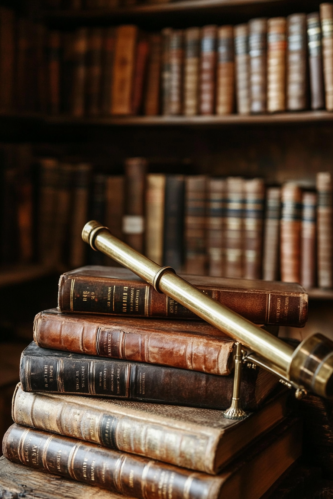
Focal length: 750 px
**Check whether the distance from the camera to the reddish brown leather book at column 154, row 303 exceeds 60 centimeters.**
Yes

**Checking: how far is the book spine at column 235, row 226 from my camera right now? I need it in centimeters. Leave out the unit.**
136.7

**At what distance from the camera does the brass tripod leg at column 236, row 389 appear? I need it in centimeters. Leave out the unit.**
74.6

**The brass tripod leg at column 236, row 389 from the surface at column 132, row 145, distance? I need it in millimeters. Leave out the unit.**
998

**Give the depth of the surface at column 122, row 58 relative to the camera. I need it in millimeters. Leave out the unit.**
1429

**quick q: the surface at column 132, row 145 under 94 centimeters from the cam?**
No

